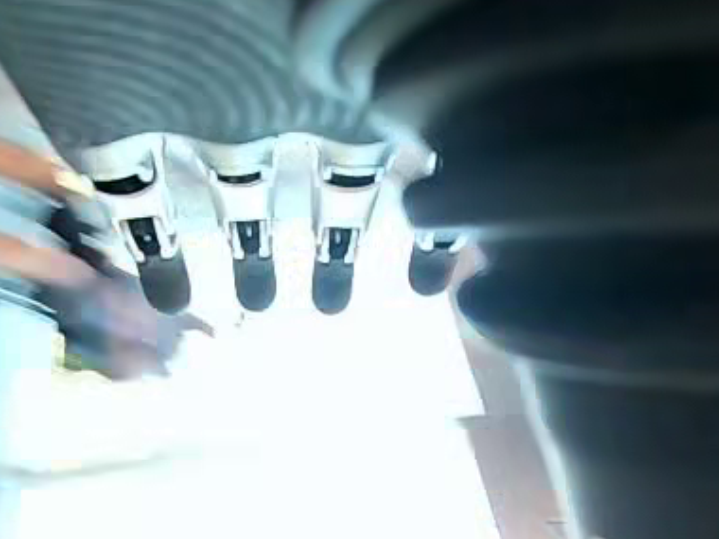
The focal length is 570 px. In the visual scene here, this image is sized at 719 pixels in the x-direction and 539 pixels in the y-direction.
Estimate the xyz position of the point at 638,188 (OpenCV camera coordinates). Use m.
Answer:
(0.028, -0.008, 0.065)

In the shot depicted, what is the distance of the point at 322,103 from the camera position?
0.082m

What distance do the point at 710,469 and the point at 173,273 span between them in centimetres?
14.7

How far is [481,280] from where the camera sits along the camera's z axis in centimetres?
9.1

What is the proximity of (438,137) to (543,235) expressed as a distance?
0.017 metres

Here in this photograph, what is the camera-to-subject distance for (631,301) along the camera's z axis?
80mm

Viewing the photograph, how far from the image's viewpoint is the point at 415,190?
7.9cm

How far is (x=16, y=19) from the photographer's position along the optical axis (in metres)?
0.075

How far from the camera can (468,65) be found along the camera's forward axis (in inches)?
2.50

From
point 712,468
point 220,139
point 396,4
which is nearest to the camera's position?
point 396,4

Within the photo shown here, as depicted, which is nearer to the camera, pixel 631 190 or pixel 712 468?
pixel 631 190

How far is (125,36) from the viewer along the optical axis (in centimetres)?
7.1

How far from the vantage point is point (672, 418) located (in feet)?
0.401

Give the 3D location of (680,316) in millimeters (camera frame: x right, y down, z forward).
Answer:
(39, 6, 77)

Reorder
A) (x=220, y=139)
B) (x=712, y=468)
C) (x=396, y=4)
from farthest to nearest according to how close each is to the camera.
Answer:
1. (x=712, y=468)
2. (x=220, y=139)
3. (x=396, y=4)

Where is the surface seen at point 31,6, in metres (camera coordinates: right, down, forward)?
(-0.041, -0.032, 0.072)

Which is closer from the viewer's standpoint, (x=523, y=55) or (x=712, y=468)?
(x=523, y=55)

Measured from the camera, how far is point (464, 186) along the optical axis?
0.072 metres

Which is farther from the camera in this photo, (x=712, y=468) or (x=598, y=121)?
(x=712, y=468)

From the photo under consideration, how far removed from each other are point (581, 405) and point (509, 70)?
2.18 inches

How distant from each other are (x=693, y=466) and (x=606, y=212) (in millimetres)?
88

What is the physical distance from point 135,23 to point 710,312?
77 mm

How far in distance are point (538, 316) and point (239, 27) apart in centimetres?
5.4
